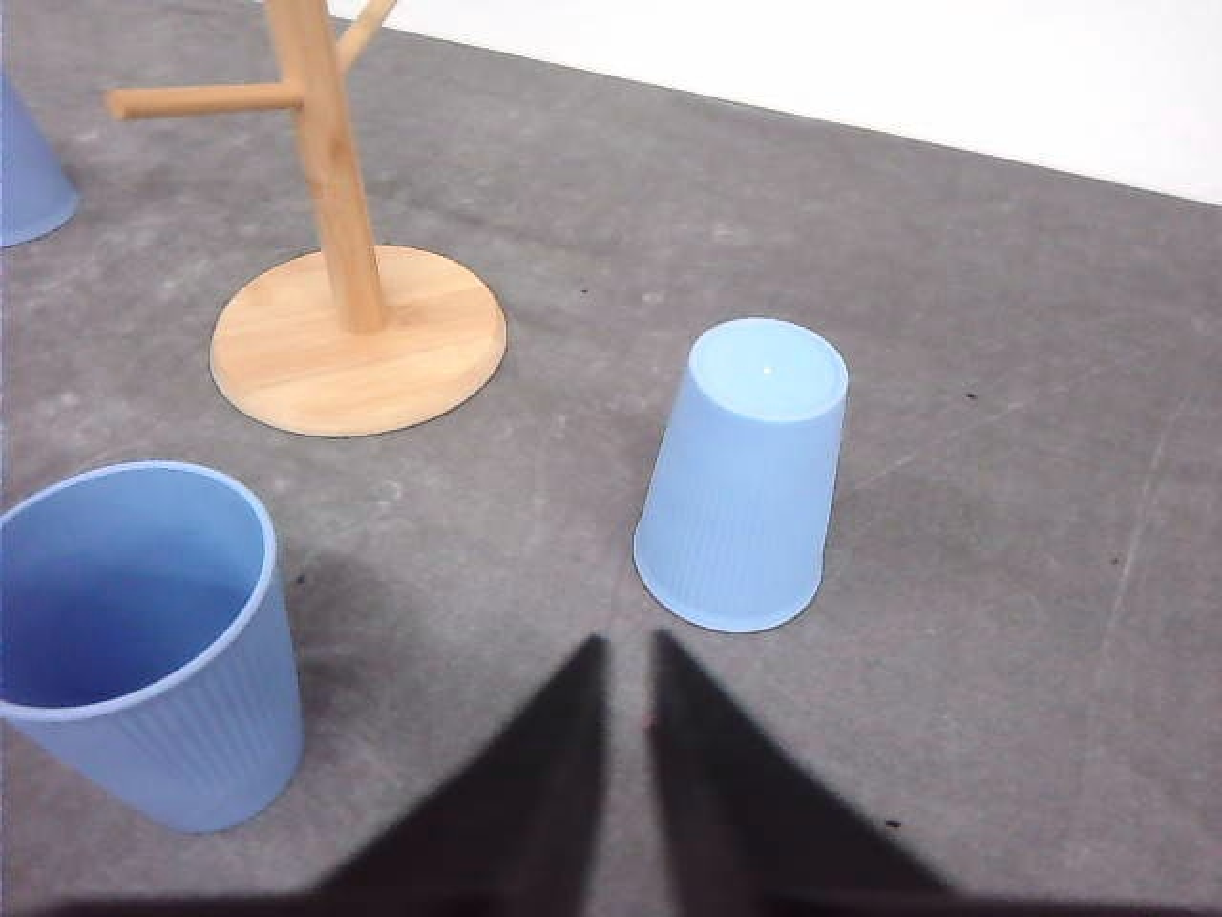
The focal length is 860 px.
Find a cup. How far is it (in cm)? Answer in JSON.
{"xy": [142, 705], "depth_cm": 20.9}
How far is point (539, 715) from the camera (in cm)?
9.8
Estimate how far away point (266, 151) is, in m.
0.60
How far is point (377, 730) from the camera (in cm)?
31.6
